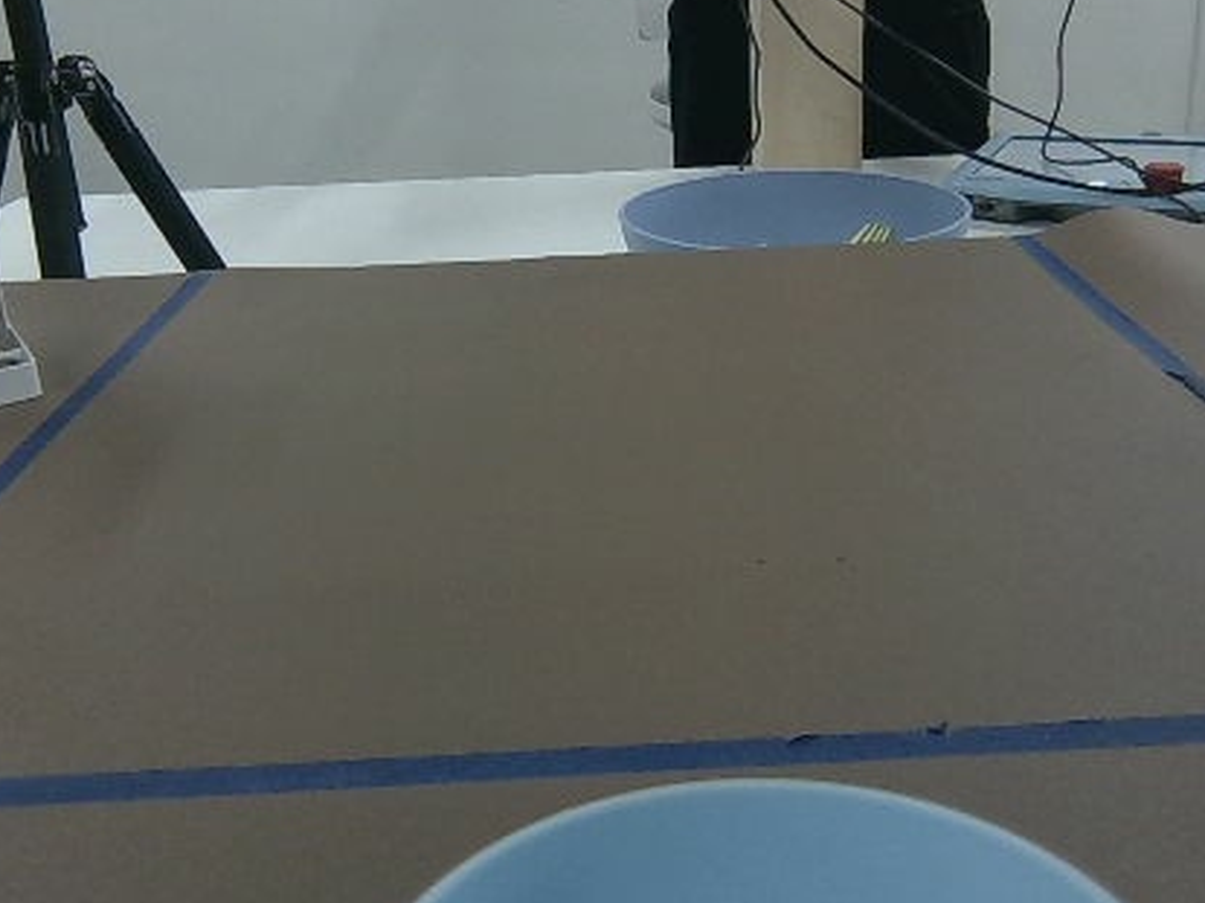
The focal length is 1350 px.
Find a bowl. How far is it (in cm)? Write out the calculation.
Location: (738, 210)
Opposite edges: (619, 214), (965, 201)
Size in pixels = sqrt((965 - 619)^2 + (214 - 201)^2) = 346 px
True size ≈ 19.9 cm
Depth = focal length * true size / size in pixels = 1350 * 19.9 / 346 = 77.6 cm
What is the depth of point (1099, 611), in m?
0.337
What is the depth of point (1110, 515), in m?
0.386
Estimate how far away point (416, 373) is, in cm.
51.5
